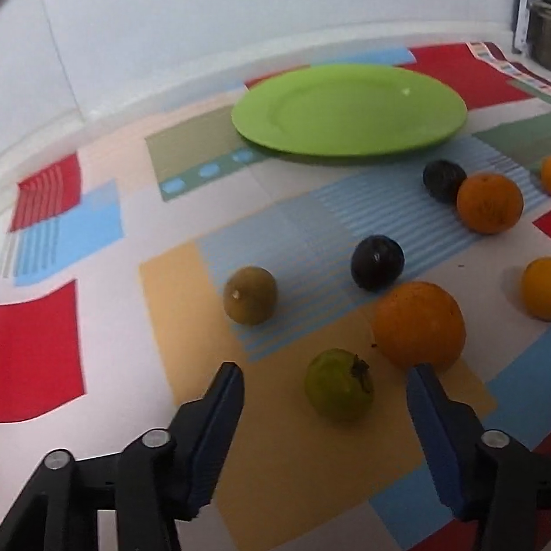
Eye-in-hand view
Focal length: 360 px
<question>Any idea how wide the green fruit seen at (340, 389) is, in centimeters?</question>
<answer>2.6 centimeters</answer>
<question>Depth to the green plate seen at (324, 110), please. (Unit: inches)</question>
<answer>12.3 inches</answer>
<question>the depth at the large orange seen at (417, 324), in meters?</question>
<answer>0.131 meters</answer>
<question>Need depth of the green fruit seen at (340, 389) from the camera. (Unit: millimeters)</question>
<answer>127 millimeters</answer>
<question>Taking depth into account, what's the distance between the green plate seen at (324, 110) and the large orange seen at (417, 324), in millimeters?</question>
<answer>256 millimeters</answer>
